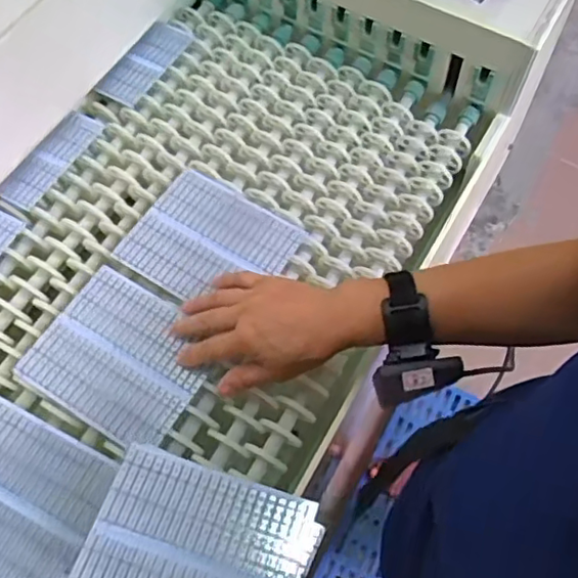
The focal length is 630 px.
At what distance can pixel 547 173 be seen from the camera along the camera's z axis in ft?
5.470

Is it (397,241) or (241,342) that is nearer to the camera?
(241,342)

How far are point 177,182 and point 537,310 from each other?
0.369 m

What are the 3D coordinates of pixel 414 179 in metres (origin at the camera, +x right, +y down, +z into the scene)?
(0.131, -0.114, 0.638)

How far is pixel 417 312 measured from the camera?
0.481 metres

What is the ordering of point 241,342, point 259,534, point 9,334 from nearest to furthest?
point 259,534 → point 241,342 → point 9,334

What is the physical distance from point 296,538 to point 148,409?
0.562ft

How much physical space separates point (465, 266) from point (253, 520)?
9.65 inches

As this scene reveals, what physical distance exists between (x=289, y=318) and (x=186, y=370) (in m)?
0.118

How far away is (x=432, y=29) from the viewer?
2.045 ft

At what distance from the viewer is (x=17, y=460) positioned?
53.7 centimetres

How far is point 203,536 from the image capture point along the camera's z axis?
456 mm

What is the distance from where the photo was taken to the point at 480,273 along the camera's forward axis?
0.476 metres

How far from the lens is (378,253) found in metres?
0.609

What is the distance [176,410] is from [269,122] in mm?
323

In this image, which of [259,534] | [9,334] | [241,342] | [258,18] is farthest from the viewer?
[258,18]

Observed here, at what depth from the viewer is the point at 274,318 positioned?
502mm

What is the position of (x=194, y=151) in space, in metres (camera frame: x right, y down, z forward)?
(-0.099, -0.146, 0.668)

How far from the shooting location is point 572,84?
5.788 feet

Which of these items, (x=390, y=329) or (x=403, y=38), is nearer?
(x=390, y=329)

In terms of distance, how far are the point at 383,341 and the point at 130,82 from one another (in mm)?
416

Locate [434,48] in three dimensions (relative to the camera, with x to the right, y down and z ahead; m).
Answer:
(0.154, -0.256, 0.642)

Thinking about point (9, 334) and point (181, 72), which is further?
point (181, 72)
